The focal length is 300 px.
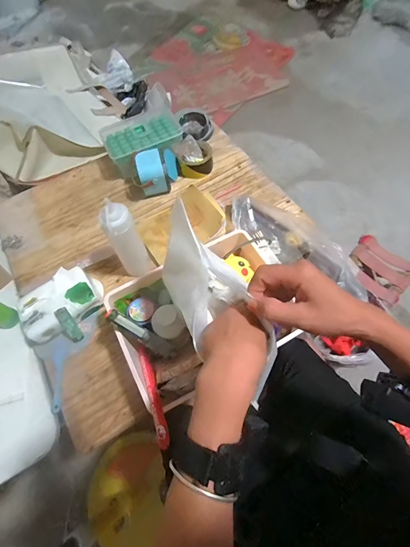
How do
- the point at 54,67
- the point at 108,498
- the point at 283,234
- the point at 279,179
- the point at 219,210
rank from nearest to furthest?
the point at 283,234 → the point at 219,210 → the point at 108,498 → the point at 54,67 → the point at 279,179

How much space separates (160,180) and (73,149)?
0.35 meters

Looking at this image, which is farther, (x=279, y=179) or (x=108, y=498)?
(x=279, y=179)

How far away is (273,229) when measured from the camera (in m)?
0.65

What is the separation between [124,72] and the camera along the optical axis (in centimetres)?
129.0

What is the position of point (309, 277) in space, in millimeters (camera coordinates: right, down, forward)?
(100, 4, 285)

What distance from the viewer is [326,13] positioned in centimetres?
215.1

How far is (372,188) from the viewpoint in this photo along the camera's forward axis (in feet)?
4.73

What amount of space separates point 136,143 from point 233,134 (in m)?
1.03

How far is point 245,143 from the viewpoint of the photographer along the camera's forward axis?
1619mm

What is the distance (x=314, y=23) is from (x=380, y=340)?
250.7cm

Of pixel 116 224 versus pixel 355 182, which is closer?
pixel 116 224

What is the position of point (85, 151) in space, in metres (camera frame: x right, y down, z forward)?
(-0.351, -0.358, 0.874)

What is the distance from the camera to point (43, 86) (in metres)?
1.00

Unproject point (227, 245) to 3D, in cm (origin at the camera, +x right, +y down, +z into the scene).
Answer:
(4.6, -5.8, 60.9)

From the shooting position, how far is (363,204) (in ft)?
4.75

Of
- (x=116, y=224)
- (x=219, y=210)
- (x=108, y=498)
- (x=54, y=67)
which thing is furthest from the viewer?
(x=54, y=67)

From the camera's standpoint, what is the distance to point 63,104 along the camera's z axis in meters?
0.97

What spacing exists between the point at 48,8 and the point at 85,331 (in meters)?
2.58

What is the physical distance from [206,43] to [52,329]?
2.17 meters

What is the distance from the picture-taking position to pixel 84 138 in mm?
896

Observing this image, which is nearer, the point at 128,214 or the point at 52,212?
the point at 128,214

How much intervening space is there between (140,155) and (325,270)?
0.48 metres
